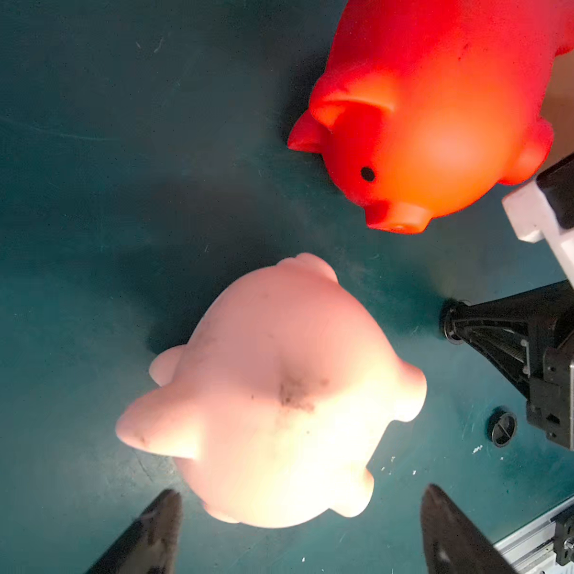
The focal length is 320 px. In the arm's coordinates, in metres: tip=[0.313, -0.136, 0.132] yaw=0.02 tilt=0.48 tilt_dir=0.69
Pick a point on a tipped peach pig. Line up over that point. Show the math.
Tipped peach pig: at (281, 397)
Going straight down, the gripper lands at: (282, 446)
Offset right in the image ≈ 0.000 m
Offset up in the image ≈ 0.016 m
Image right, in the arm's axes = (cos(yaw), sin(yaw)) = (cos(0.02), sin(0.02)) = (1.000, 0.020)
Image up, in the arm's axes = (-sin(yaw), cos(yaw)) = (-0.020, 1.000)
Move = offset right × image right + offset up × image up = 0.000 × (1.000, 0.020) + 0.016 × (-0.020, 1.000) = (0.000, 0.016) m
Target = tip + move = (0.313, -0.136) + (0.000, 0.016) = (0.313, -0.120) m
Length of the move = √(0.000² + 0.016²) = 0.016 m
Lined up already (within 0.02 m)? 0.016 < 0.02, so yes
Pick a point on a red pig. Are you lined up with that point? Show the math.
Red pig: at (431, 114)
Going straight down, the gripper lands at: (282, 446)
Offset right in the image ≈ 0.067 m
Offset up in the image ≈ 0.110 m
Image right, in the arm's axes = (cos(yaw), sin(yaw)) = (cos(0.02), sin(0.02)) = (1.000, 0.020)
Image up, in the arm's axes = (-sin(yaw), cos(yaw)) = (-0.020, 1.000)
Move = offset right × image right + offset up × image up = 0.067 × (1.000, 0.020) + 0.110 × (-0.020, 1.000) = (0.065, 0.111) m
Target = tip + move = (0.313, -0.136) + (0.065, 0.111) = (0.378, -0.025) m
Length of the move = √(0.065² + 0.111²) = 0.129 m
Lined up (within 0.02 m)? 0.129 ≥ 0.02, so no
